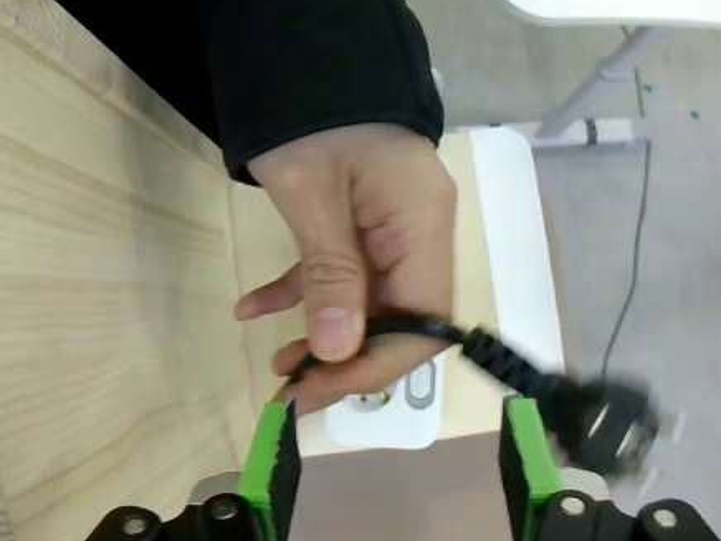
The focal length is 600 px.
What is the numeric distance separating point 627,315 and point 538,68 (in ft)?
2.066

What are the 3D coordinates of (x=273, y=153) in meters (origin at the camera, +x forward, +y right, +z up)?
(0.212, -0.031, 0.042)

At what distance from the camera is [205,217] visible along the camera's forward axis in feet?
1.075

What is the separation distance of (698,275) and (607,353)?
1.024ft

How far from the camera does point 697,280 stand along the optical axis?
1318 millimetres

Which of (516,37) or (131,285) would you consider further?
(516,37)

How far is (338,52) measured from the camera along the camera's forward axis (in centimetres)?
20.7

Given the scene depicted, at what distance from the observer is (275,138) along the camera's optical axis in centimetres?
20.7

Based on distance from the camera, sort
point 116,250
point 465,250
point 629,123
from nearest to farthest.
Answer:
point 116,250
point 465,250
point 629,123

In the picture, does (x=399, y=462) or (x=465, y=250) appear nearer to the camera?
(x=465, y=250)

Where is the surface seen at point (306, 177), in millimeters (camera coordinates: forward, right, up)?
(210, -19, 33)

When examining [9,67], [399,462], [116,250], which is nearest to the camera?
[9,67]

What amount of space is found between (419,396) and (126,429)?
0.191 metres

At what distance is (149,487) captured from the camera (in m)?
0.203

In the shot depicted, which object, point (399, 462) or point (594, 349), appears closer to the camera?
point (399, 462)

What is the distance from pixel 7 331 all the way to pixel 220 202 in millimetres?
243

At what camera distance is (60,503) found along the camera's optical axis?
0.140 meters

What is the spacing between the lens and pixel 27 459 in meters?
0.130

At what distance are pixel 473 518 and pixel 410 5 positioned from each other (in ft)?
4.141

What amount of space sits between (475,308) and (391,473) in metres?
0.145

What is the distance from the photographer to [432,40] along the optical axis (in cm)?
136.4

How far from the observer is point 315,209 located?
0.210 meters

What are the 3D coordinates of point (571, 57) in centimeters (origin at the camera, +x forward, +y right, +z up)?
(135.1, 51.6, 52.6)
